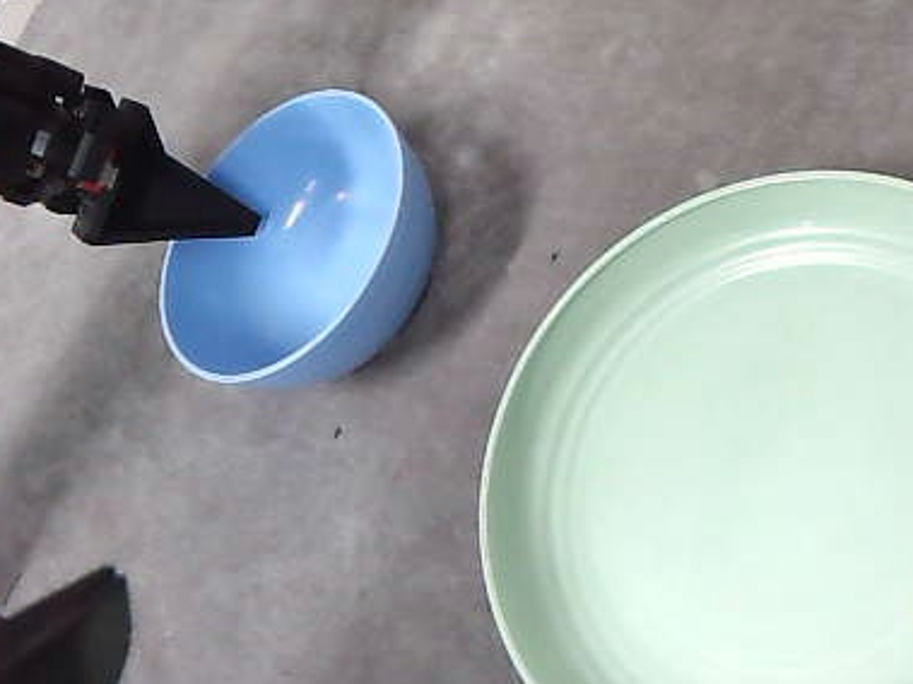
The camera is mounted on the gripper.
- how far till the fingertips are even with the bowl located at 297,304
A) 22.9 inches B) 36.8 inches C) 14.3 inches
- C
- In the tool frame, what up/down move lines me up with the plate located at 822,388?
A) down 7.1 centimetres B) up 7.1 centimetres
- A
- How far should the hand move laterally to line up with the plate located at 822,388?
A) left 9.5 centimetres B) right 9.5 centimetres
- B
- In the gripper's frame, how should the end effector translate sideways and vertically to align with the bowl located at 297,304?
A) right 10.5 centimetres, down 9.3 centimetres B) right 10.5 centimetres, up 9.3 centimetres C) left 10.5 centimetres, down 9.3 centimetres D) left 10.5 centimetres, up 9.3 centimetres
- C
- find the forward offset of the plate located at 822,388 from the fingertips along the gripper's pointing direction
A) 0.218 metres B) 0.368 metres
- A
